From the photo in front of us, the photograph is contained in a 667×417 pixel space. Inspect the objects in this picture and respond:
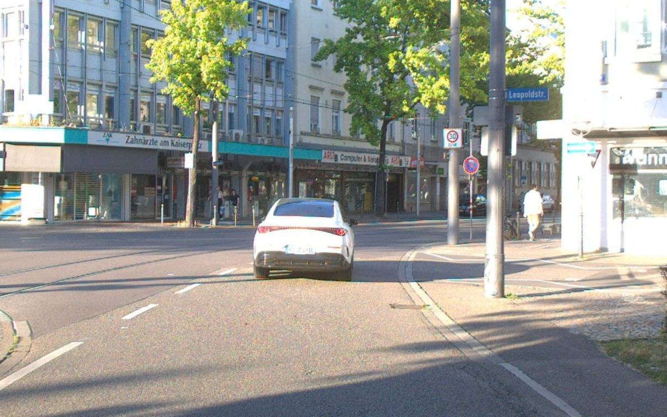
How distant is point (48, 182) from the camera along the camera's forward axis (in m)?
38.8

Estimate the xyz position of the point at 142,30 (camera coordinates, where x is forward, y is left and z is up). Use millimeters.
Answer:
(44291, 9577, 8501)

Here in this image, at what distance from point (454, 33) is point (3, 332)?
21.7 metres

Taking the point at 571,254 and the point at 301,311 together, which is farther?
the point at 571,254

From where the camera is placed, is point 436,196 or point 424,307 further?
point 436,196

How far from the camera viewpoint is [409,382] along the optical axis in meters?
7.47

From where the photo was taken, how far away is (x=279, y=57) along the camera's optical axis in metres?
54.3

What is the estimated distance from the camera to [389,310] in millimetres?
12408

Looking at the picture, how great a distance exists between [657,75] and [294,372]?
2009 cm

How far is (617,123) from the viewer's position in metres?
25.4

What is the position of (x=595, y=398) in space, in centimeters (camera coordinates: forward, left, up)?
(690, -203, -140)

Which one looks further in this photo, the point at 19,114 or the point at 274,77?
the point at 274,77

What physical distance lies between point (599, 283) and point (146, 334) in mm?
10426

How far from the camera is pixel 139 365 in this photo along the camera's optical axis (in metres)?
7.97

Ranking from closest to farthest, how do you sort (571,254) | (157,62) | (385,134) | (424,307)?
(424,307) → (571,254) → (157,62) → (385,134)

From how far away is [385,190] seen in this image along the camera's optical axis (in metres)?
67.6

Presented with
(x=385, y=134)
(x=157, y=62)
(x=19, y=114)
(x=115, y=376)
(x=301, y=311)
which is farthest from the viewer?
(x=385, y=134)

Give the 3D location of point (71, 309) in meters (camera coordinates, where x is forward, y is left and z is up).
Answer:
(11.58, 3.43, -1.26)

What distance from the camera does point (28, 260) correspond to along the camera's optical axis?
1939 centimetres

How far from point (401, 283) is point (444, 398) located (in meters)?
9.59

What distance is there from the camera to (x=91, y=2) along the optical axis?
41195 mm

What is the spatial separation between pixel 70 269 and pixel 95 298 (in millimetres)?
5007

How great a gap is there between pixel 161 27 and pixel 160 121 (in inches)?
182
